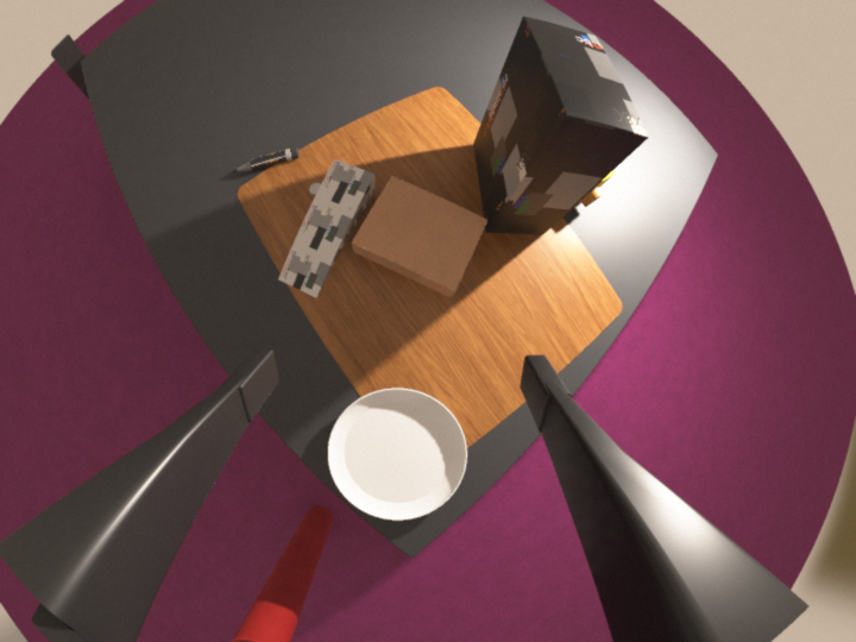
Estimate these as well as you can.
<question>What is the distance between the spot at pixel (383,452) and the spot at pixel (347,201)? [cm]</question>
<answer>About 31 cm</answer>
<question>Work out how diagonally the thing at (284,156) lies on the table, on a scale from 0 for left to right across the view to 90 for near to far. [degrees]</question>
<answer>About 15 deg</answer>
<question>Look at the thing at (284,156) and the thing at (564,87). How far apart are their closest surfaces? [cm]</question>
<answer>About 26 cm</answer>
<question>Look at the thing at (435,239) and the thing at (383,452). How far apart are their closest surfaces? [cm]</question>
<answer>About 12 cm</answer>
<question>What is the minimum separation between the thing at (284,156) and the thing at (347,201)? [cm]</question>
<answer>About 7 cm</answer>
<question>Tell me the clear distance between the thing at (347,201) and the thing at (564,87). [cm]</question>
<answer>About 15 cm</answer>
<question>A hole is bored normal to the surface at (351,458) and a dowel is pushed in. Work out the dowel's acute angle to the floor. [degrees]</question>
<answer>About 89 deg</answer>
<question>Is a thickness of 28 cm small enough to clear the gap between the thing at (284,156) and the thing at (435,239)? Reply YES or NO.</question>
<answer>NO</answer>
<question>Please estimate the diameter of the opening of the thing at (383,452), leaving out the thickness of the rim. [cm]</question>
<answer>About 16 cm</answer>
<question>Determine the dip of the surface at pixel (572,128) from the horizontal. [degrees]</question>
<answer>About 90 deg</answer>
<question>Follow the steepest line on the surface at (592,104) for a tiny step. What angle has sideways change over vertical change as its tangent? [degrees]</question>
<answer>About 90 deg</answer>
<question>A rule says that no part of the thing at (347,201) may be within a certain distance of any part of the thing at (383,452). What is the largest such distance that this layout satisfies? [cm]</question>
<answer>About 14 cm</answer>
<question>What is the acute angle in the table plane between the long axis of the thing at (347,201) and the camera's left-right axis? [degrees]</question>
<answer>About 66 deg</answer>
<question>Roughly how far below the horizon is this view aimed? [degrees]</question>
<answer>About 79 deg</answer>
